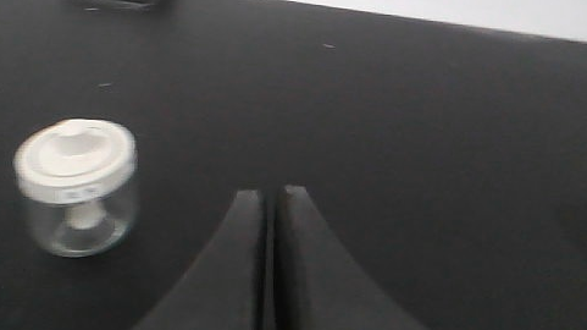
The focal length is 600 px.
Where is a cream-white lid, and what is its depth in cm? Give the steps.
Location: (76, 160)
Opposite edges: (67, 119), (84, 201)
Apparent span = √((84 − 67)² + (201 − 119)²) = 84 px
True span ≈ 6.2 cm
Distance from the camera = focal length × true span ÷ apparent span = 600 × 6.2 ÷ 84 = 44.3 cm
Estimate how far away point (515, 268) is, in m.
0.466
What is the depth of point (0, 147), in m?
0.584
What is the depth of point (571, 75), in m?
0.729
